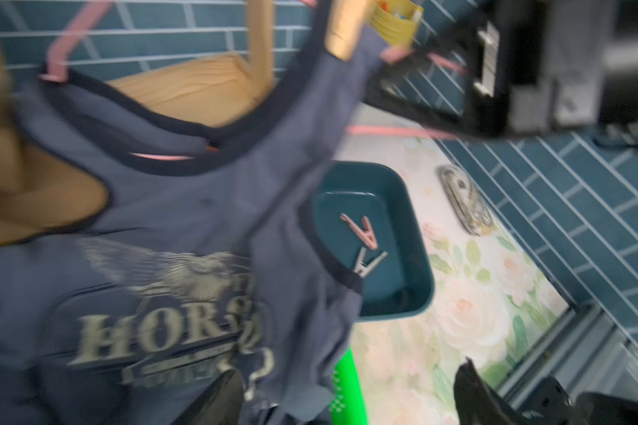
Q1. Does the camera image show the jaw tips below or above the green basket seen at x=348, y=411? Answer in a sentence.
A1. The jaw tips appear above the green basket seen at x=348, y=411 in the camera image.

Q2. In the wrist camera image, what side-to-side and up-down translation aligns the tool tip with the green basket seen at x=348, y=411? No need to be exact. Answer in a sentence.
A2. In the wrist camera view, aligning the jaws with the green basket seen at x=348, y=411 takes a move of 0cm right and 17cm down.

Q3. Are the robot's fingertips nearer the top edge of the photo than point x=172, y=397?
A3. Yes.

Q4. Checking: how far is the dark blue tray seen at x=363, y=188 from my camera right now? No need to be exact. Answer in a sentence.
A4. Measured from the camera, the dark blue tray seen at x=363, y=188 is 49cm away.

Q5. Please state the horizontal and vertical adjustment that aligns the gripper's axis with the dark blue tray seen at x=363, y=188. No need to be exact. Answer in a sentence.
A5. Aligning the claw with the dark blue tray seen at x=363, y=188 in the end effector's frame takes 3cm right and 7cm down.

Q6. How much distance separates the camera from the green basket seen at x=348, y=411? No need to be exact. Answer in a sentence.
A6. In camera coordinates, the green basket seen at x=348, y=411 has a depth of 24cm.

